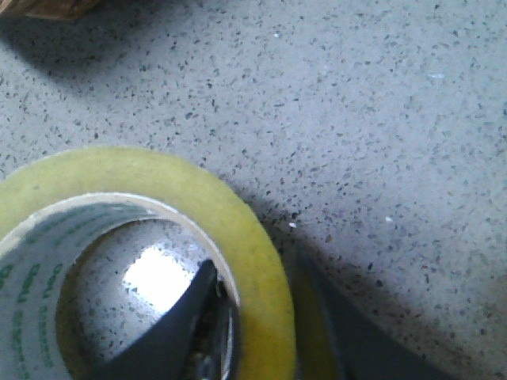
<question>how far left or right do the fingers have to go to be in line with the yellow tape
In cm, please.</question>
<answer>2.6 centimetres to the left.</answer>
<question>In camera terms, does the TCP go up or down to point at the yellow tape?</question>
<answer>Up.</answer>
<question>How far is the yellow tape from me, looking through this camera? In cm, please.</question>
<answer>10.9 centimetres.</answer>
